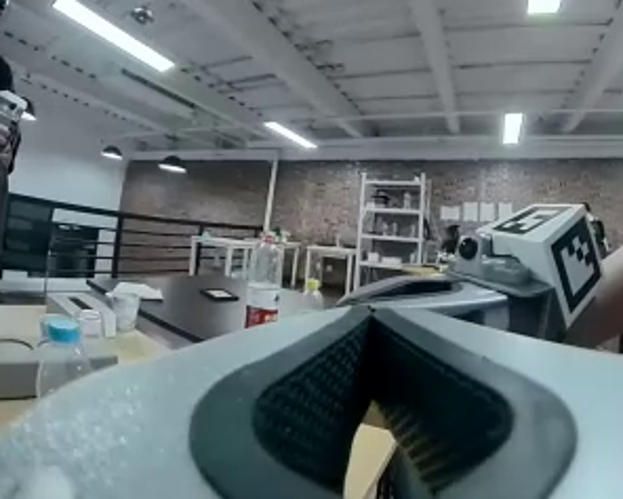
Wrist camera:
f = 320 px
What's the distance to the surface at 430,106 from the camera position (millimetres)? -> 3898 millimetres.
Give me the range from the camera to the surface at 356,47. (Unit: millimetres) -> 2867 millimetres.
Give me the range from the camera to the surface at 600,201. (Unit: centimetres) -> 354.0 centimetres.
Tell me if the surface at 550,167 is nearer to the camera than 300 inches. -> Yes.
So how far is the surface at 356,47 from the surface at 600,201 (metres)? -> 4.181 metres.
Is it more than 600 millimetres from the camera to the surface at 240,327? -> Yes.
